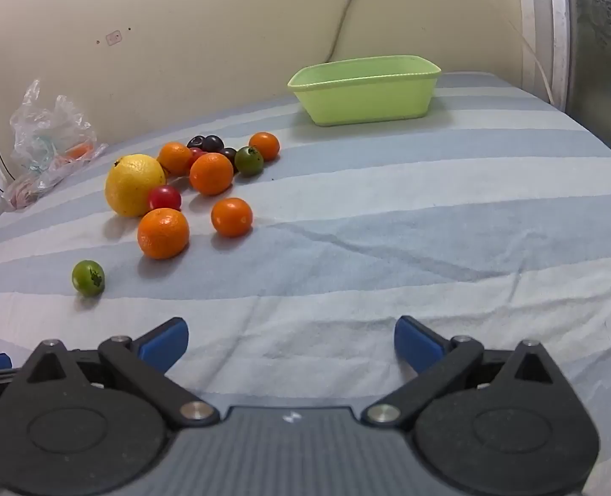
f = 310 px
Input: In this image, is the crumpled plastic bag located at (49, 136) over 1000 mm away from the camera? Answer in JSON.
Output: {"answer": false}
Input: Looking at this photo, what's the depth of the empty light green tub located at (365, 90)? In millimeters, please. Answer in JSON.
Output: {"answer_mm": 291}
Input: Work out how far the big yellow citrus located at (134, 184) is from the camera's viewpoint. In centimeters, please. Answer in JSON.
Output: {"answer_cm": 26.0}
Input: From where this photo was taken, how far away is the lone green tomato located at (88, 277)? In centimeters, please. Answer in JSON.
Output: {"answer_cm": 20.5}
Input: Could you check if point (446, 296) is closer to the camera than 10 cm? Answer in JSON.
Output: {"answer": false}
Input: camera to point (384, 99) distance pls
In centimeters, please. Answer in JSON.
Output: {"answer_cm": 29.9}
